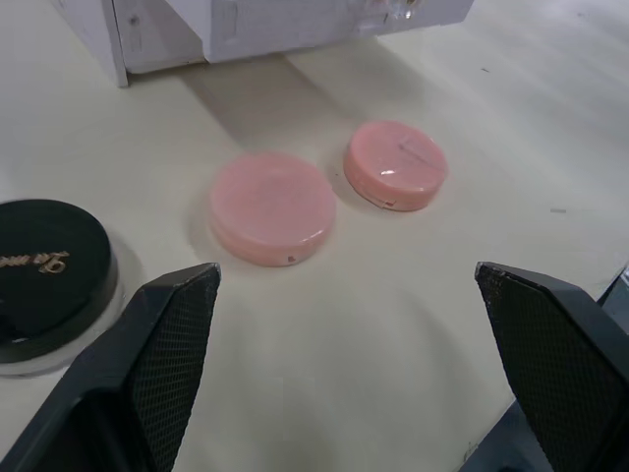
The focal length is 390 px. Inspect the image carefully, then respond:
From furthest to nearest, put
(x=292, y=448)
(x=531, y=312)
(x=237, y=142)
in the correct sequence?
(x=237, y=142) → (x=292, y=448) → (x=531, y=312)

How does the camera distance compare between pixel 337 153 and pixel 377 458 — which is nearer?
pixel 377 458

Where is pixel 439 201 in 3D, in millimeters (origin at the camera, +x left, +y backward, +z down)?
(-67, -210, -18)

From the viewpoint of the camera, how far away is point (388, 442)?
5.06 inches

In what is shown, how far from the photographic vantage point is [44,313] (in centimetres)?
10.9

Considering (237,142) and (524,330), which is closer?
(524,330)

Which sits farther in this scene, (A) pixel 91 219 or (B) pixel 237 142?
(B) pixel 237 142

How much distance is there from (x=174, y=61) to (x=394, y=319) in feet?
0.587

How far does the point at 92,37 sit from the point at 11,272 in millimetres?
149

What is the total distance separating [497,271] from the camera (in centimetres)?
9.2

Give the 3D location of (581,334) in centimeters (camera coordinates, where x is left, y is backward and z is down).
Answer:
(-4.4, -6.4, 1.7)

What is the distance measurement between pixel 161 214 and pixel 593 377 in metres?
0.160

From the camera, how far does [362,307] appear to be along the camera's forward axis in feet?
0.523

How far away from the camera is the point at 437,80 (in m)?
0.294

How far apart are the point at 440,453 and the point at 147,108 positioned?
0.213 m

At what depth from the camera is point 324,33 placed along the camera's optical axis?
0.156 m

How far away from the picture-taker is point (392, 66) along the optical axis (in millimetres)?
295

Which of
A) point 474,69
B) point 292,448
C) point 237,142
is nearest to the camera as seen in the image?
point 292,448

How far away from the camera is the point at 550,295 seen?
0.073 m

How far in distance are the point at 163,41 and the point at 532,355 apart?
8.47 inches

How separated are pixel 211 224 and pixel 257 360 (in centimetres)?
6.0

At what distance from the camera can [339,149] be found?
0.729 ft

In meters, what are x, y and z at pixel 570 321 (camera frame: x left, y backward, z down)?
(-0.044, -0.066, 0.015)
